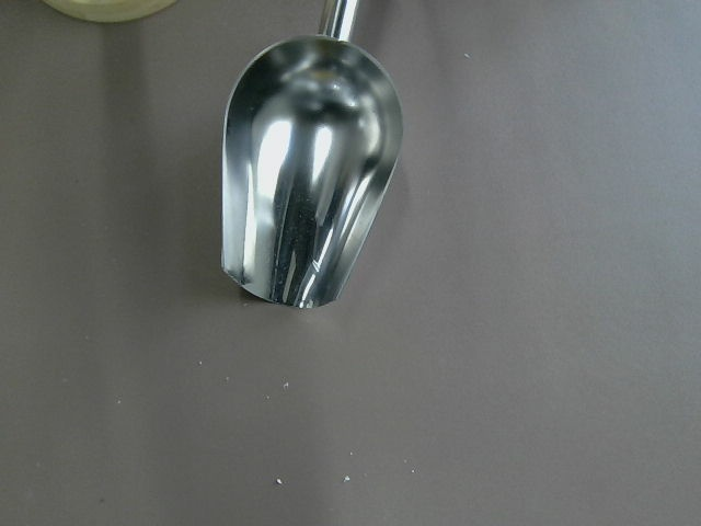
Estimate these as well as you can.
**Straight-line distance, the metal scoop at pixel [307, 175] to point [400, 407]? Use inches.**
6

**What depth does the camera see point [587, 349] at? Use inches.**
12

**How far does the camera sit from the metal scoop at pixel [307, 175]? Use inches.**
11

**Estimate the camera's range to point [406, 224]. Use inches.**
12

**Now find how far point [406, 224] is from point [462, 470]. Use inches.**
6

**What's the camera's distance to point [483, 364]? Use inches.**
12

